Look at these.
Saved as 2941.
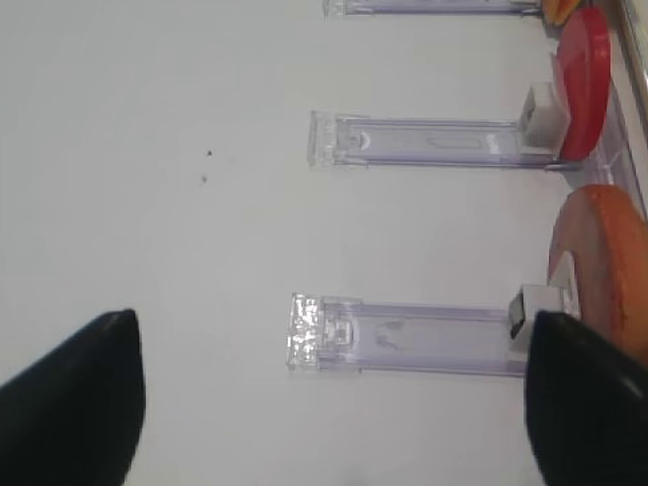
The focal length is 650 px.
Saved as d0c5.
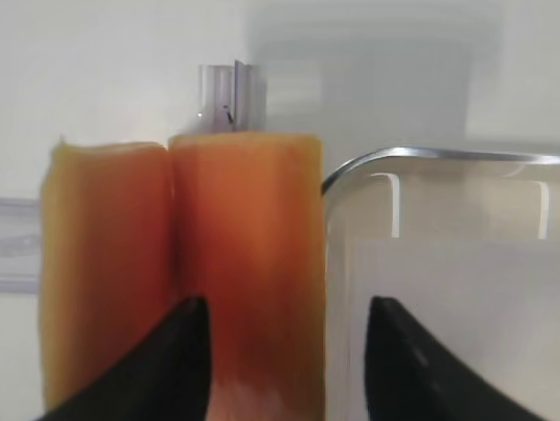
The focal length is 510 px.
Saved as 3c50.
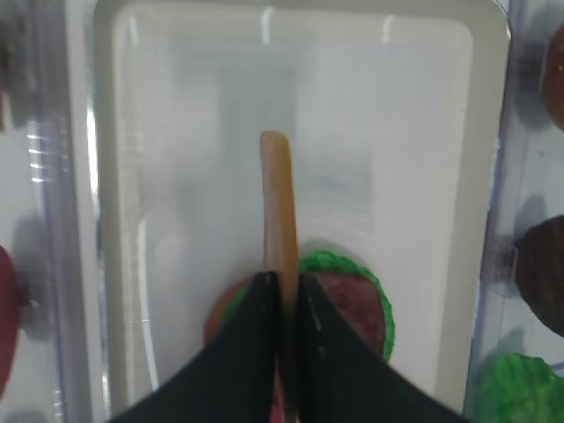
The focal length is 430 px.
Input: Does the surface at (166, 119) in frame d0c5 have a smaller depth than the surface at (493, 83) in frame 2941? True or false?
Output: true
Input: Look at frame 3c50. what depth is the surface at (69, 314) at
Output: 256 mm
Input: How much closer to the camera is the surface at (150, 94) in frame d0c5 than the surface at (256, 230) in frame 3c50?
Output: 104 mm
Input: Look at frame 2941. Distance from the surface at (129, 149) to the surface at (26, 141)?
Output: 67 mm
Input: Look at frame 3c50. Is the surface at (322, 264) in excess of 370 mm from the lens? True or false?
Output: false
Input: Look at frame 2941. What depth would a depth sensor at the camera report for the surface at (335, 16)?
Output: 460 mm
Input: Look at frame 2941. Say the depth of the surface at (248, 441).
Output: 311 mm
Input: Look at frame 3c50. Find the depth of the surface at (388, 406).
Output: 61 mm
